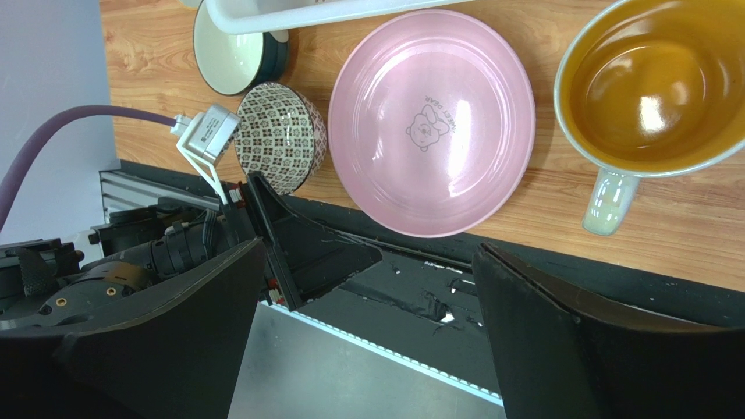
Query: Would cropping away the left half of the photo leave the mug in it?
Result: yes
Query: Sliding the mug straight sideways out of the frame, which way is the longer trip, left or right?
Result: left
